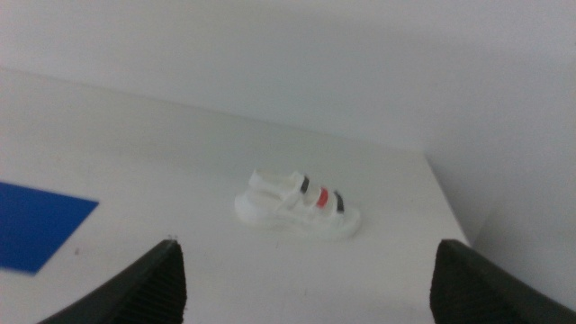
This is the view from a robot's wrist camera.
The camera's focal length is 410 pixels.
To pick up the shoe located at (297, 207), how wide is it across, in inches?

Approximately 2.2 in

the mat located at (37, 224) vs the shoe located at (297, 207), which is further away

The shoe

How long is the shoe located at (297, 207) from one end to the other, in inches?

Approximately 5.1 in

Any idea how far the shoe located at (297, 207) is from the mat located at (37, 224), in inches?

Approximately 9.2 in

